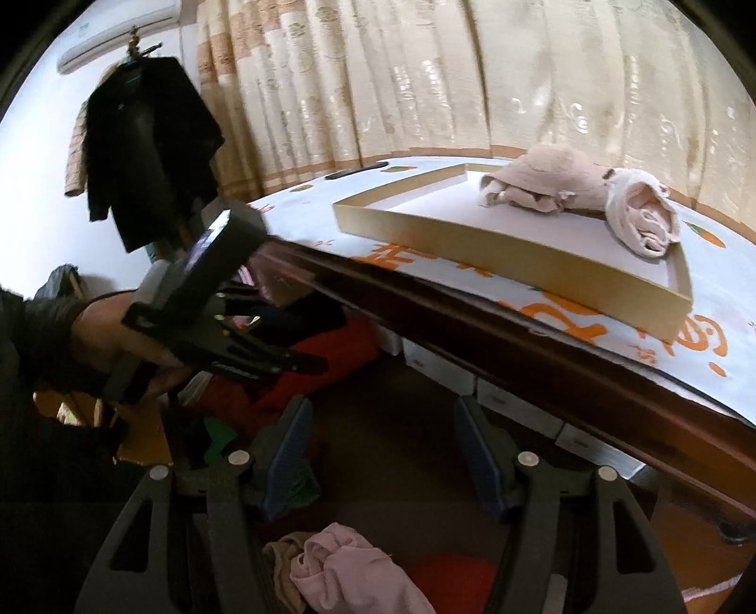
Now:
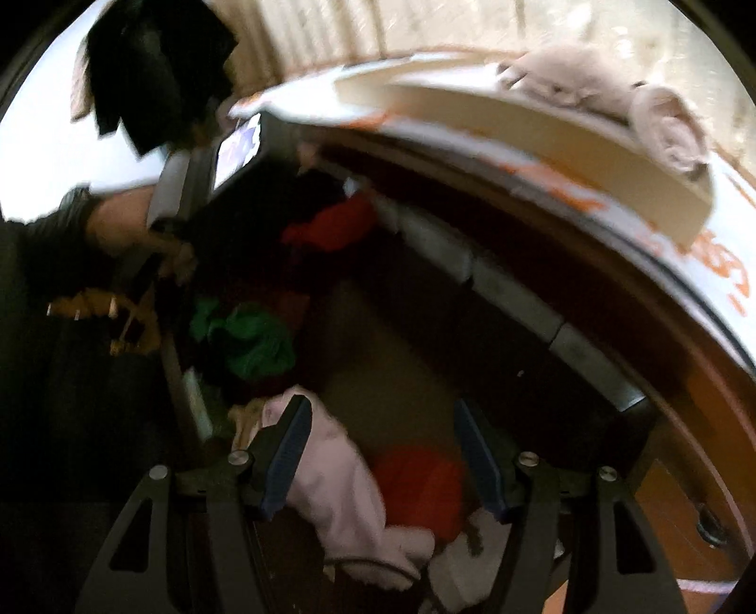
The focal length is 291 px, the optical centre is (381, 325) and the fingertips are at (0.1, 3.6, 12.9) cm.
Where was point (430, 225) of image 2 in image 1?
[433, 350]
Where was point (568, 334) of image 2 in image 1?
[569, 430]
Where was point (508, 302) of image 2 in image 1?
[514, 413]
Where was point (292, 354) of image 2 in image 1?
[316, 484]
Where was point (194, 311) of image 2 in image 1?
[209, 441]
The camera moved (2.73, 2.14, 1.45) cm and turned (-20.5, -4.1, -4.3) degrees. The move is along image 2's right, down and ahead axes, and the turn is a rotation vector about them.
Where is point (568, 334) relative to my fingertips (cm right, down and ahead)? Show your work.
Match in image 1: (569, 430)
Lens distortion: too large to triangulate
Estimated depth ≈ 18.6 cm
Right of the camera ≈ 14.0 cm
Down from the camera ≈ 0.6 cm
Offset = (right, down, depth) - fingertips = (14.0, 0.6, 18.6) - (0.1, 3.6, 12.9) = (13.9, -3.0, 5.7) cm
Between the fingers? no
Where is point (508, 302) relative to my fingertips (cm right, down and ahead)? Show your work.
Match in image 1: (514, 413)
Lens distortion: too large to triangulate
Estimated depth ≈ 23.4 cm
Right of the camera ≈ 10.9 cm
Down from the camera ≈ -1.9 cm
Offset = (right, down, depth) - fingertips = (10.9, -1.9, 23.4) - (0.1, 3.6, 12.9) = (10.8, -5.5, 10.5) cm
Between the fingers? no
